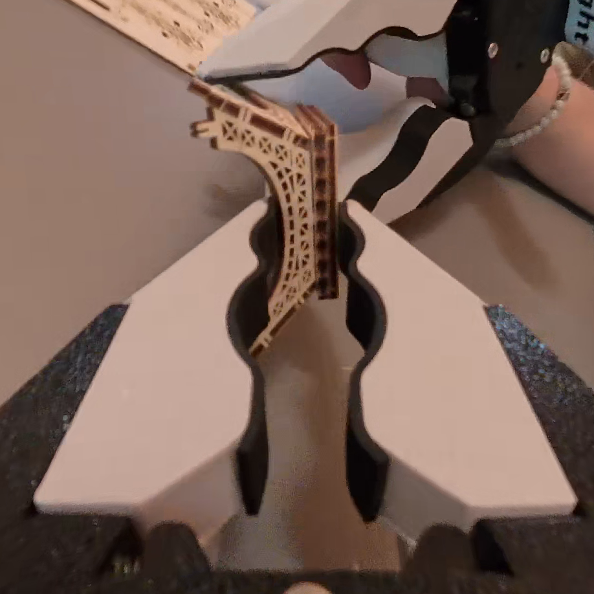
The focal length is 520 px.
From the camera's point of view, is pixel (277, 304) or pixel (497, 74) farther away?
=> pixel (497, 74)
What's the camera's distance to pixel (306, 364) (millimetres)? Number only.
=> 194
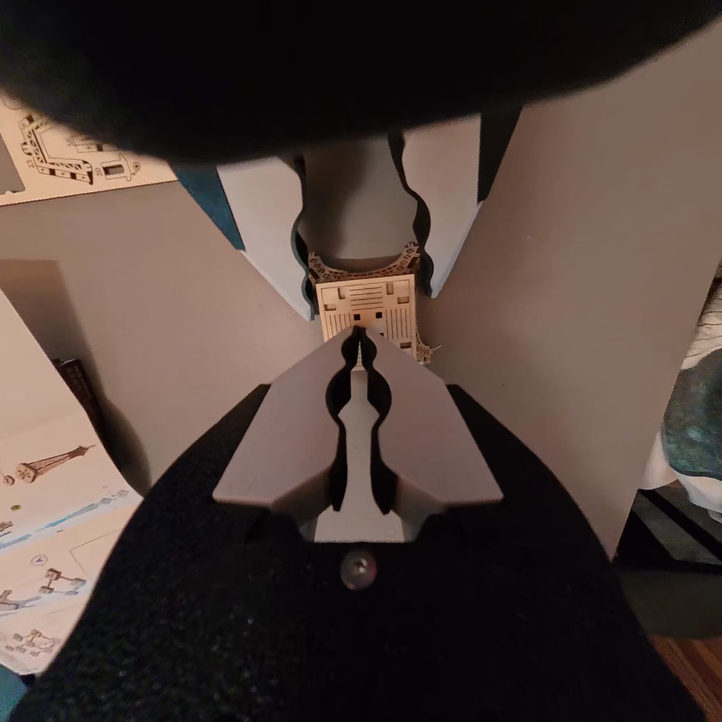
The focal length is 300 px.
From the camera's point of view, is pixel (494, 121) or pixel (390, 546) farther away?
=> pixel (494, 121)
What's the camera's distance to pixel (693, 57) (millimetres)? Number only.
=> 138
